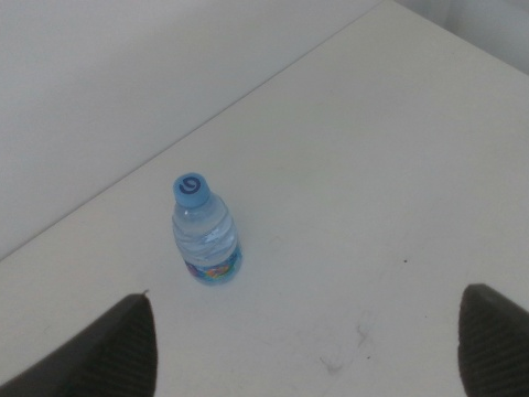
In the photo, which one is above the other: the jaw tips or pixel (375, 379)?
the jaw tips
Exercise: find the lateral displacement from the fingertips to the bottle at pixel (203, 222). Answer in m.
left 0.086 m
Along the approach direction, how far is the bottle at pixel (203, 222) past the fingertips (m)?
~0.337 m
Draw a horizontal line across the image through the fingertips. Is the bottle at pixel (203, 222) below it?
no
